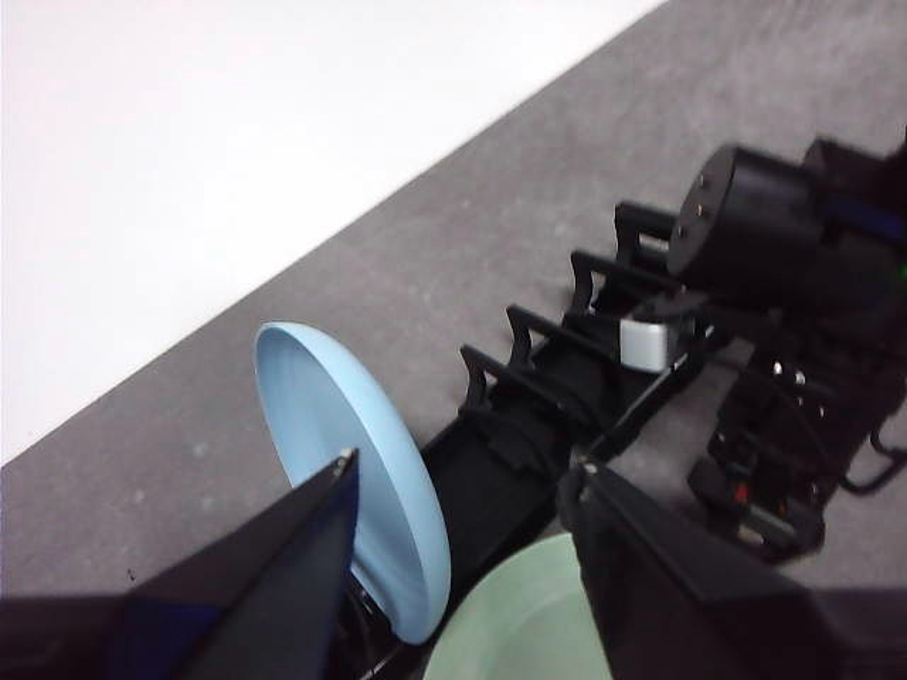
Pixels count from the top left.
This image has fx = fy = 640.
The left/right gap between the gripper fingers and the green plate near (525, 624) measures 36 mm to the right.
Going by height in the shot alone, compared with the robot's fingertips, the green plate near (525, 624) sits lower.
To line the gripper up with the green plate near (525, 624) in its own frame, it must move 228 mm down.
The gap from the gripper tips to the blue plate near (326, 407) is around 301 mm.
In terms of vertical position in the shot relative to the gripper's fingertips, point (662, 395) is further up.
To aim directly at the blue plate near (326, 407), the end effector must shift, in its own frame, down.
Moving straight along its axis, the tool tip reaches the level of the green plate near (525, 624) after 203 mm.
